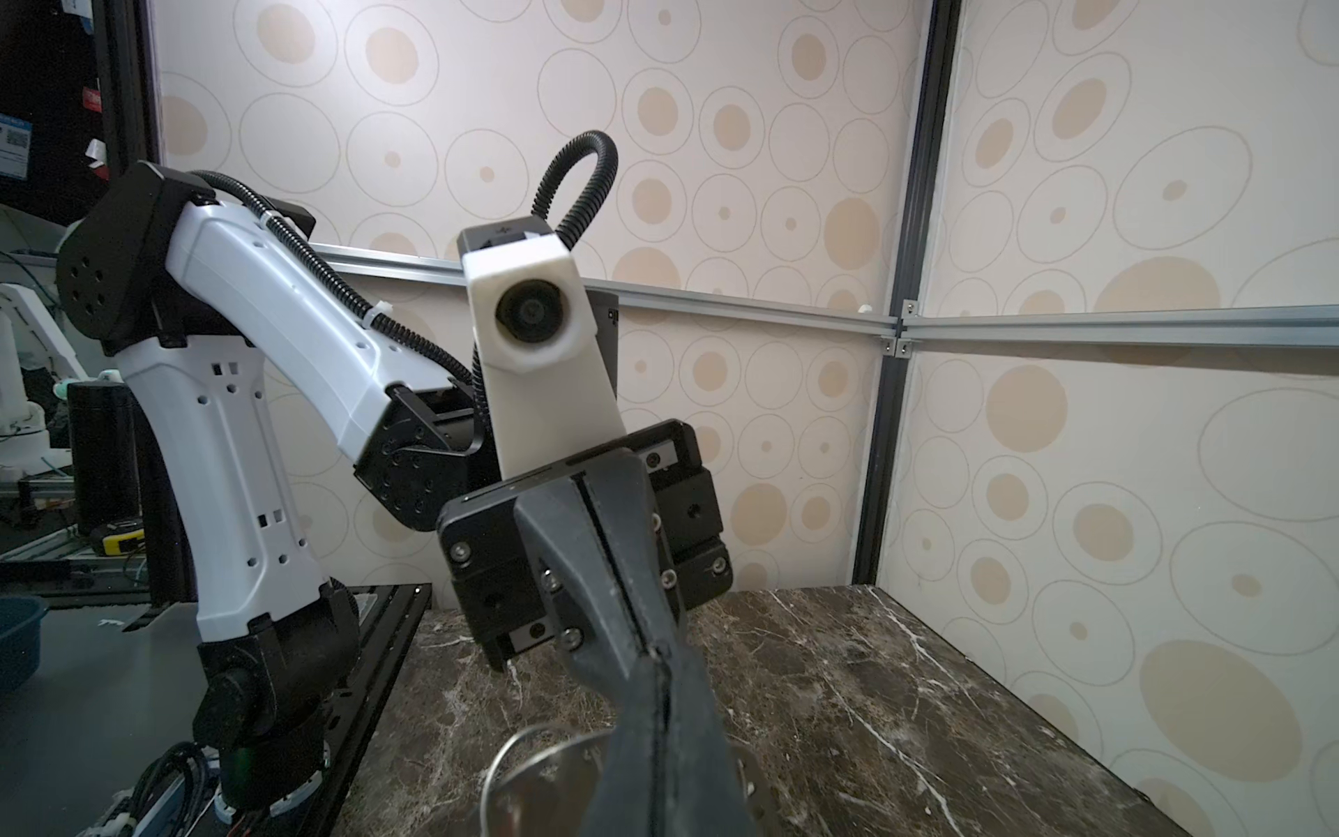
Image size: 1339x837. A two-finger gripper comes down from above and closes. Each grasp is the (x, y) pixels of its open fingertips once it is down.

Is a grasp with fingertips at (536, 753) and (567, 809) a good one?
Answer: Yes

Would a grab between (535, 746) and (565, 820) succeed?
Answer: Yes

